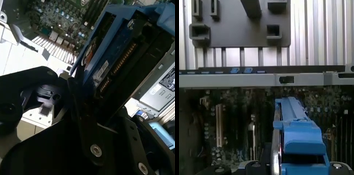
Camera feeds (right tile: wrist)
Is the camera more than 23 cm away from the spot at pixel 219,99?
yes
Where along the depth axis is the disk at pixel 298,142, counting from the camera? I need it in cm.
9
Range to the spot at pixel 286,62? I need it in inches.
18
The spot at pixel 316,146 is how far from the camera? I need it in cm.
9
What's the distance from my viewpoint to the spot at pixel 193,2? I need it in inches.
17
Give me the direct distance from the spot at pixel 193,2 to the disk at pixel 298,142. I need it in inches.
16
